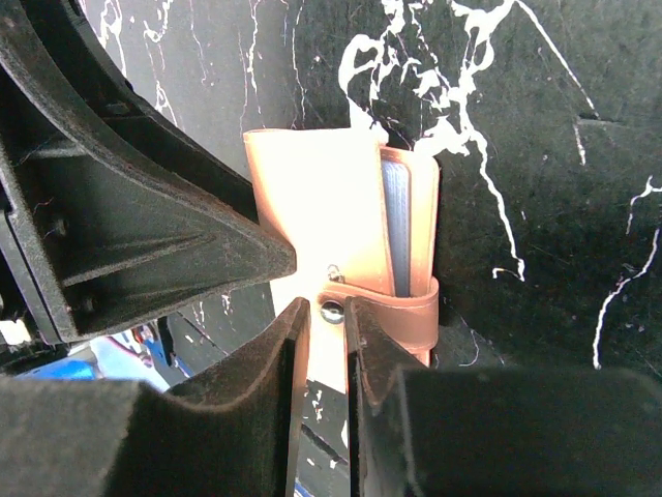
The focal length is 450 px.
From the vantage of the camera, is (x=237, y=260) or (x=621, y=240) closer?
(x=621, y=240)

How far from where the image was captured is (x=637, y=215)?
101 millimetres

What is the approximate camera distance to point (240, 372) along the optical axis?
0.083 m

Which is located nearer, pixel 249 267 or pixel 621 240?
pixel 621 240

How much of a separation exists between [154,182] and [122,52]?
17.2 centimetres

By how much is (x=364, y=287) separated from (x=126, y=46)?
208 millimetres

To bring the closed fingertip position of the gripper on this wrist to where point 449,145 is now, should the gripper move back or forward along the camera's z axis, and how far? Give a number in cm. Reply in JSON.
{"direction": "back", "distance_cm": 1.8}

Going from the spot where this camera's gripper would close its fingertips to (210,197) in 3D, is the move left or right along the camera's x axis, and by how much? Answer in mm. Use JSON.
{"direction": "left", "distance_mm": 39}

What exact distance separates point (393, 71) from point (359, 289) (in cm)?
7.0

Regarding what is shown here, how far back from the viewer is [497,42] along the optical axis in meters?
0.110

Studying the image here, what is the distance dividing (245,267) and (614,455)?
147 millimetres

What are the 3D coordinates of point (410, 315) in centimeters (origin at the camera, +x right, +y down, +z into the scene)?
(2.6, 2.2, 14.5)

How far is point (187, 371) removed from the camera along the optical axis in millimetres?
409

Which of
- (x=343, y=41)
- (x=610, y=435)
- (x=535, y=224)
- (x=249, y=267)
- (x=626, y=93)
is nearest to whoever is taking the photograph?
(x=610, y=435)

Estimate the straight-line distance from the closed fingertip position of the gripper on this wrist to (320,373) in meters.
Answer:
0.046

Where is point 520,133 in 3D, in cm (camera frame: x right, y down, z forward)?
(4.9, -3.0, 11.4)

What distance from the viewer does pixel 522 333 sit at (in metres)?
0.135

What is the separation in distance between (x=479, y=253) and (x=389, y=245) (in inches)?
1.12

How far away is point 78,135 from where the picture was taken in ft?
0.394

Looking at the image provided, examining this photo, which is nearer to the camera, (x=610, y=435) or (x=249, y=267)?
(x=610, y=435)

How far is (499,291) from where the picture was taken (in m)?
0.136

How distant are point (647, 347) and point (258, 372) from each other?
0.097 m

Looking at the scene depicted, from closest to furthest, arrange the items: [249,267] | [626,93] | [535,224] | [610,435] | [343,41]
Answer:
[610,435] → [626,93] → [535,224] → [343,41] → [249,267]

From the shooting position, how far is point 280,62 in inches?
6.70

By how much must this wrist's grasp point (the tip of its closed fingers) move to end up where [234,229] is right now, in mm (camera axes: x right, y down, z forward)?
(-31, -26, 7)

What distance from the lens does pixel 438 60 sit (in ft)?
0.407

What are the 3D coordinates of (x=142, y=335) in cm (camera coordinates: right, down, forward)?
(-18.7, 8.7, 44.9)
